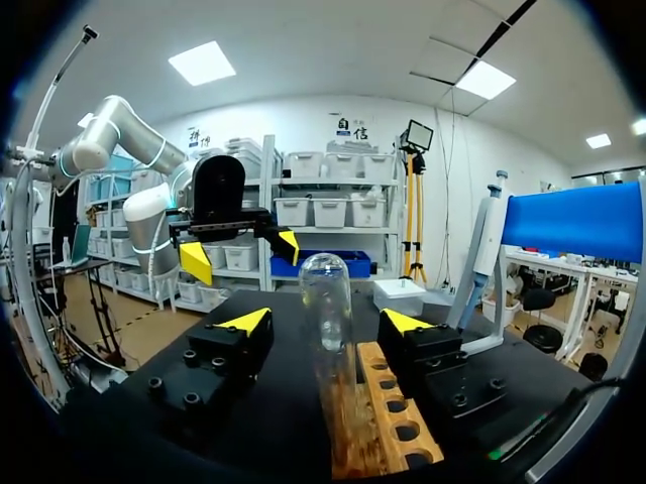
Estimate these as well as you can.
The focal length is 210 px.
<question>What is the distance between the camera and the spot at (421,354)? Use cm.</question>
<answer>approximately 7.0 cm</answer>
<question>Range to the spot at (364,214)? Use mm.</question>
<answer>approximately 1736 mm</answer>
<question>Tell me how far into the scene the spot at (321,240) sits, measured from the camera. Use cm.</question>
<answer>approximately 233.9 cm</answer>
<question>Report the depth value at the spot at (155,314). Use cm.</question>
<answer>approximately 165.1 cm</answer>
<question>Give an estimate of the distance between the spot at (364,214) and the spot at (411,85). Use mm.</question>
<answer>approximately 1741 mm</answer>
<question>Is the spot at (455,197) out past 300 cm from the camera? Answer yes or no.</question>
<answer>no</answer>
